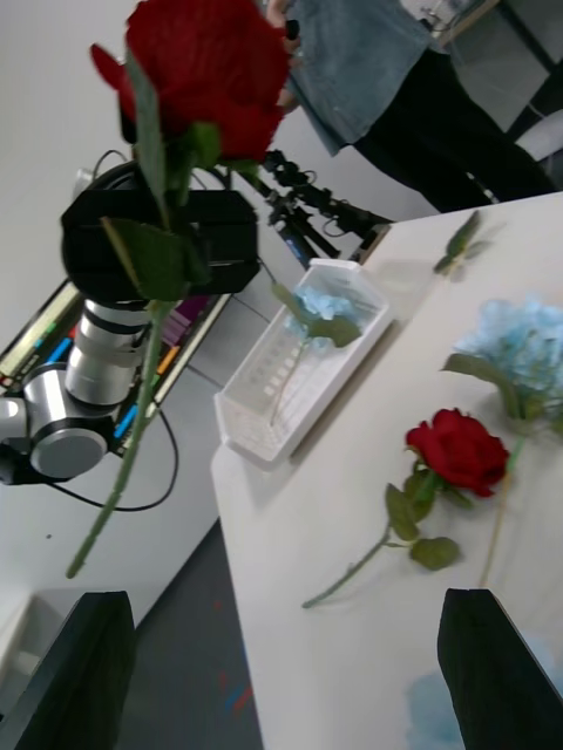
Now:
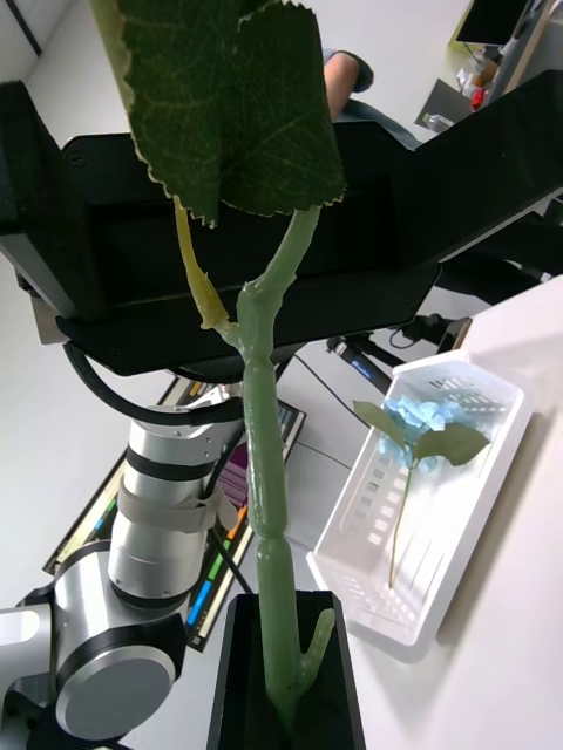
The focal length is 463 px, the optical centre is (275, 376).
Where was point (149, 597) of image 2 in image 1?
[92, 402]
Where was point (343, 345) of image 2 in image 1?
[282, 222]
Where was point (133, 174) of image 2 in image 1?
[114, 209]
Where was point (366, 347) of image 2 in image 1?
[303, 227]
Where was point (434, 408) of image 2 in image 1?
[330, 301]
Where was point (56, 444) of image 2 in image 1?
out of view
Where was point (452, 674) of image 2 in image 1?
[291, 480]
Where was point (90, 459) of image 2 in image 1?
[29, 281]
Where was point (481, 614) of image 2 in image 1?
[319, 447]
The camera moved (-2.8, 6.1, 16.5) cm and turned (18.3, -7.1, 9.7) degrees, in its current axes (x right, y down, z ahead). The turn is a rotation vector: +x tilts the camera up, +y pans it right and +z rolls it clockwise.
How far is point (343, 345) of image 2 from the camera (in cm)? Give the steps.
Same point in image 1: (282, 222)
Lens distortion: small
Corrected for the turn = (282, 222) rotated by (-18.3, 7.1, -9.7) degrees = (325, 370)
Shift in y = 370 - 345 = 25 px
Pixels from centre = 370 - 376 = -6 px
Depth = (focal length * move down - pixels from centre * move ahead) / shift = (463 * 6.1 - (-6) * 16.5) / 25 = (2824.3 - (-99)) / 25 = 2923.3 / 25 = 116.9 cm
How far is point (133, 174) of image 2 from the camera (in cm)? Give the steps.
Same point in image 1: (114, 209)
Lens distortion: small
Corrected for the turn = (114, 209) rotated by (-18.3, 7.1, -9.7) degrees = (171, 388)
Shift in y = 388 - 174 = 214 px
Pixels from centre = 388 - 376 = 12 px
Depth = (focal length * move down - pixels from centre * move ahead) / shift = (463 * 6.1 - 12 * 16.5) / 214 = (2824.3 - 198) / 214 = 2626.3 / 214 = 12.3 cm
